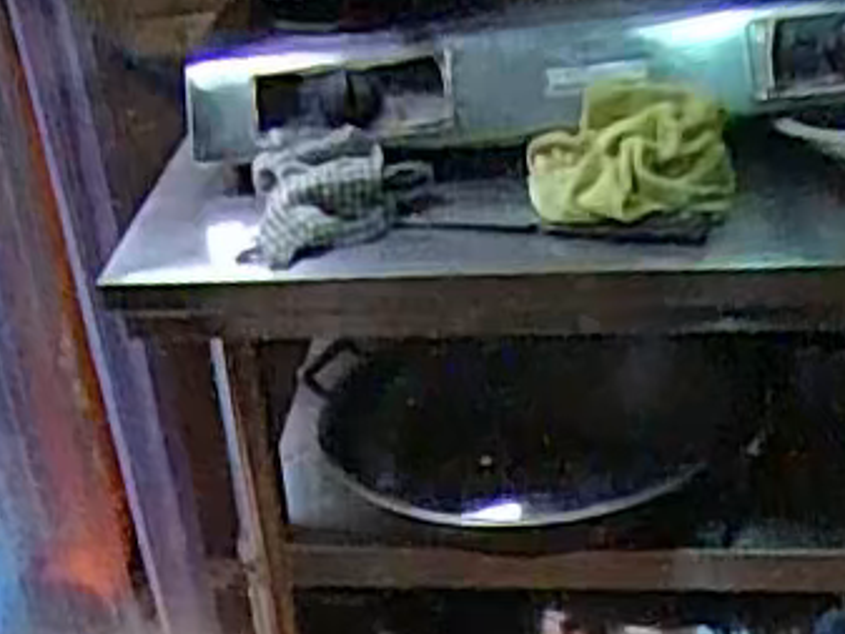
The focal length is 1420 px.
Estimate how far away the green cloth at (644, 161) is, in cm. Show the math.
Edge pixels: (525, 155), (731, 155)
Actual span: about 16.3 cm
Apparent span = 731 - 525 = 206 px
Depth = focal length * actual span / apparent span = 1420 * 16.3 / 206 = 112.4 cm
